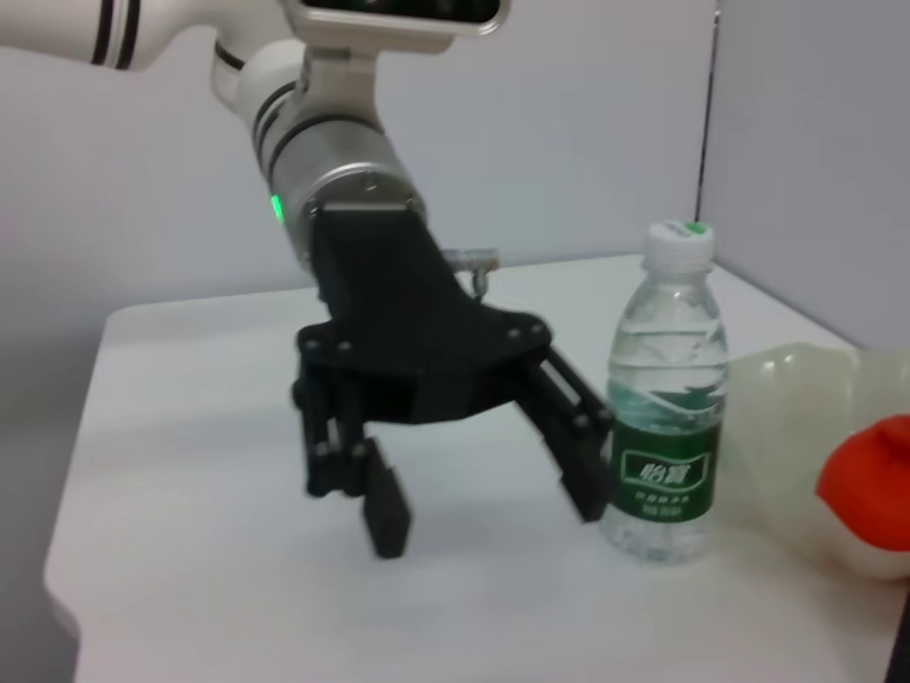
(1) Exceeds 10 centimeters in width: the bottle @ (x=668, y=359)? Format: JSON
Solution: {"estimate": false}
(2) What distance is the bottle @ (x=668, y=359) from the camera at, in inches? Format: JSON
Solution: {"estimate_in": 16.4}
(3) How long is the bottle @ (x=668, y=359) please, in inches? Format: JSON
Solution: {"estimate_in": 7.0}
